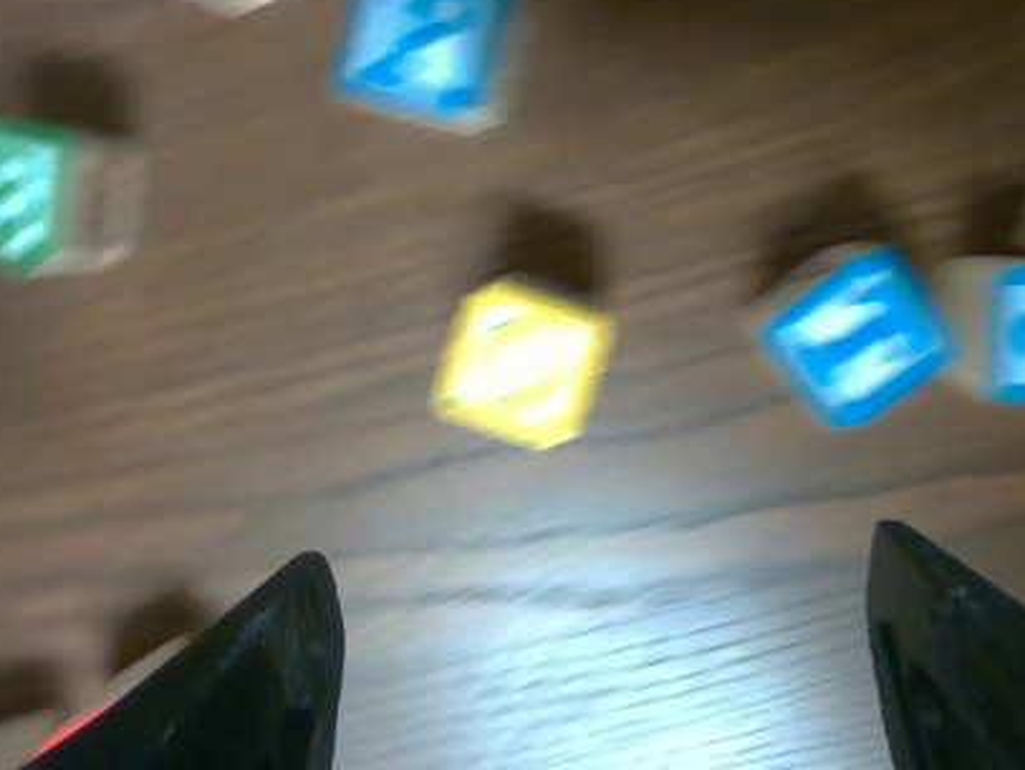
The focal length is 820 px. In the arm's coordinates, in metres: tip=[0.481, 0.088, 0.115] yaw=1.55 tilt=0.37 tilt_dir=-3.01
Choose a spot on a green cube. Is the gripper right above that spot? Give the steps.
Green cube: at (36, 185)
Spot straight below the gripper: (608, 417)
Offset right in the image ≈ -0.130 m
Offset up in the image ≈ 0.057 m
Image right, in the arm's axes = (cos(yaw), sin(yaw)) = (cos(1.55), sin(1.55)) = (0.021, 1.000)
Image up, in the arm's axes = (-sin(yaw), cos(yaw)) = (-1.000, 0.021)
Move = offset right × image right + offset up × image up = -0.130 × (0.021, 1.000) + 0.057 × (-1.000, 0.021) = (-0.060, -0.129) m
Goal = tip + move = (0.481, 0.088) + (-0.060, -0.129) = (0.421, -0.041) m
Distance to move = √((-0.060)² + (-0.129)²) = 0.142 m
Lined up (within 0.02 m)? 0.142 ≥ 0.02, so no
